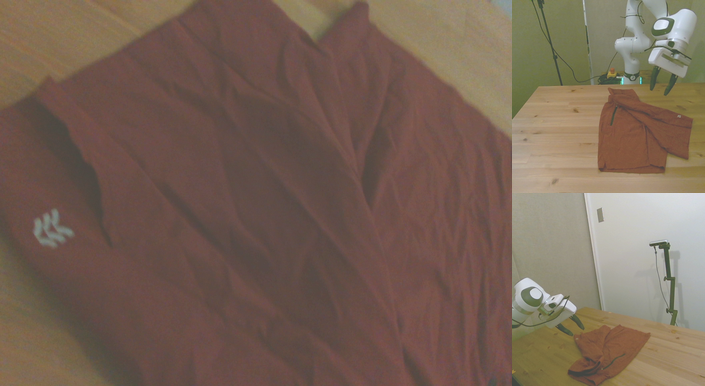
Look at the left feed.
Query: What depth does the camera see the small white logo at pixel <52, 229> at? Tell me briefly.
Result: Looks like 22.3 cm.
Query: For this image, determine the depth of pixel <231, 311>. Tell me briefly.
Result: Roughly 25.6 cm.
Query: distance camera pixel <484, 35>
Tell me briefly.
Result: 48.5 cm from the camera.
